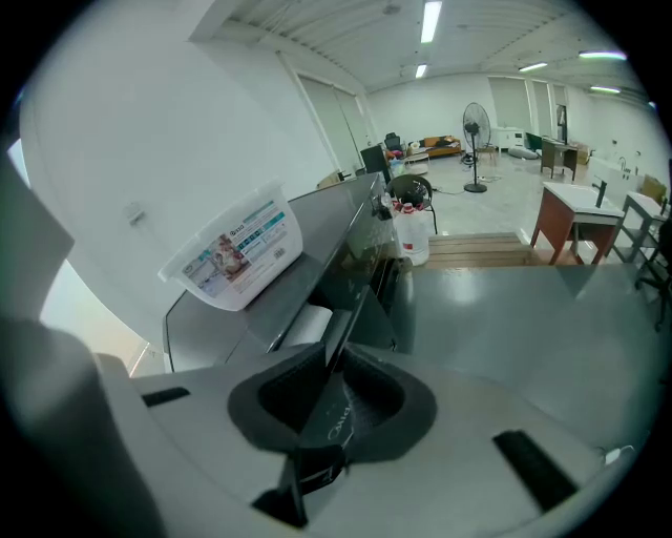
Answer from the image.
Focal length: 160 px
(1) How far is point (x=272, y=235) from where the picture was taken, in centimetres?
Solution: 16.9
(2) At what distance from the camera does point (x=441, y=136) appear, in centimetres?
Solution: 311.8
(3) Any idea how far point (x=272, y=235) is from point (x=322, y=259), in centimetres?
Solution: 6.3
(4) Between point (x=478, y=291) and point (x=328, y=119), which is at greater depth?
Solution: point (x=328, y=119)
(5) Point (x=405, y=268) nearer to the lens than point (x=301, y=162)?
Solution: yes
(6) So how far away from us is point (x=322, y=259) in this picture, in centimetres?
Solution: 18.3
